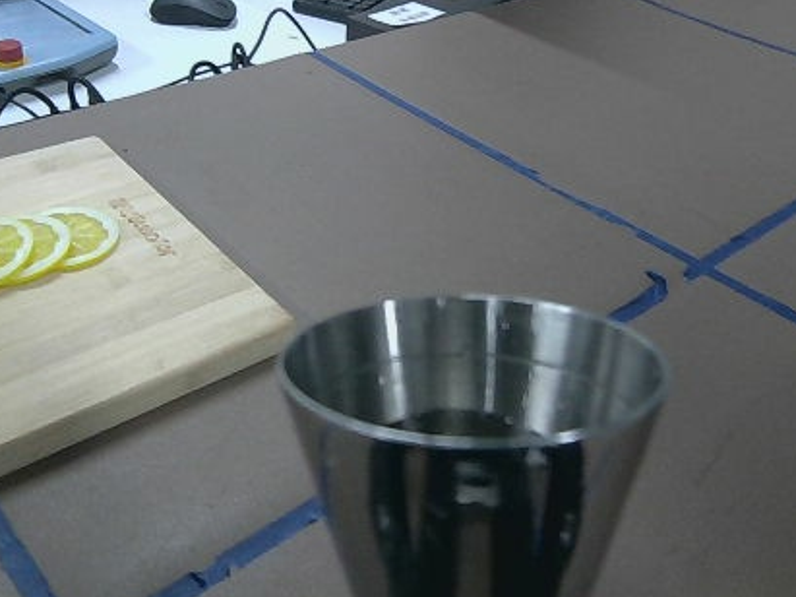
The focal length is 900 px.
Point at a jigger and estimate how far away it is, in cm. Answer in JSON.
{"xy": [448, 421], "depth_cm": 13.2}
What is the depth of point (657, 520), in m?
0.376
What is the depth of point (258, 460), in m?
0.391
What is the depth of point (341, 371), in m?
0.127
